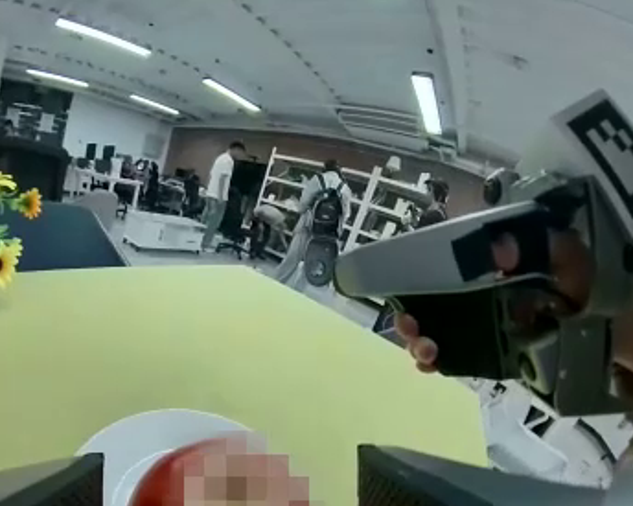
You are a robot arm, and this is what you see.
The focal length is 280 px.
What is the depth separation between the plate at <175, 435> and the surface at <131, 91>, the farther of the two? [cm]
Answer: 434.4
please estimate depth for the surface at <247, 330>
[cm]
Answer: 36.8
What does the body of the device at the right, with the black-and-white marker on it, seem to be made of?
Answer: Plastic or metal
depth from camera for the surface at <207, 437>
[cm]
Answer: 15.3
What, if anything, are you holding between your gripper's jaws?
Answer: Nothing; the jaws are open
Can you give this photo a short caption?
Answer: Gripper above a yellow-green table in a busy workspace
